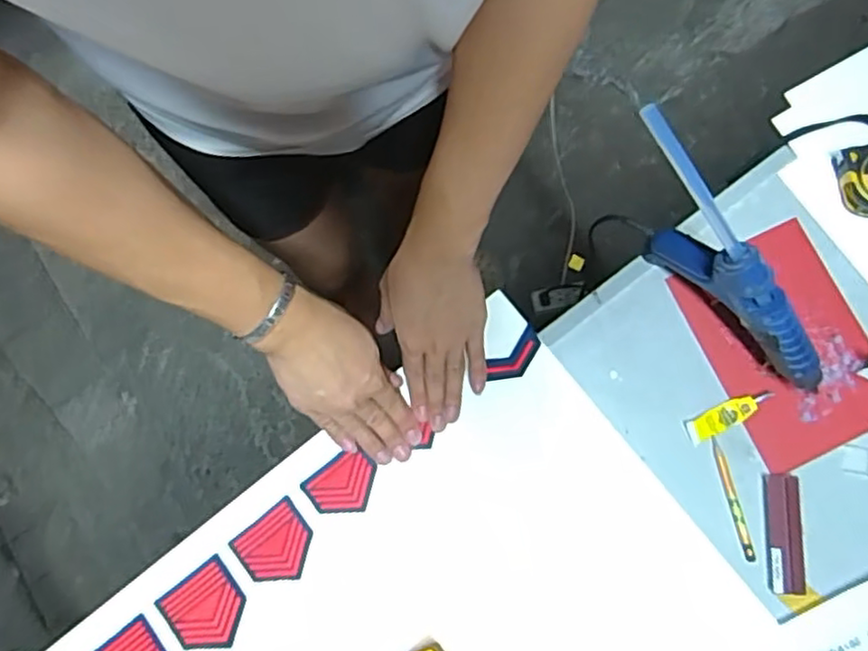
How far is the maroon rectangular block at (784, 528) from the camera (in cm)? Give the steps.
Edges: (780, 473), (788, 597)
Real size across the line of sight: about 10.5 cm
Apparent size = sqrt((788 - 780)^2 + (597 - 473)^2) = 124 px
Focal length: about 680 px
Distance = focal length * real size / apparent size = 680 * 10.5 / 124 = 57.6 cm
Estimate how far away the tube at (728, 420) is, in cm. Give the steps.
Edges: (689, 435), (769, 395)
Real size across the line of sight: about 7.9 cm
Apparent size = sqrt((769 - 689)^2 + (435 - 395)^2) = 89 px
Distance = focal length * real size / apparent size = 680 * 7.9 / 89 = 60.4 cm
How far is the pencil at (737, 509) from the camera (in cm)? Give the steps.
Edges: (714, 438), (752, 563)
Real size across the line of sight: about 11.3 cm
Apparent size = sqrt((752 - 714)^2 + (563 - 438)^2) = 131 px
Distance = focal length * real size / apparent size = 680 * 11.3 / 131 = 58.7 cm
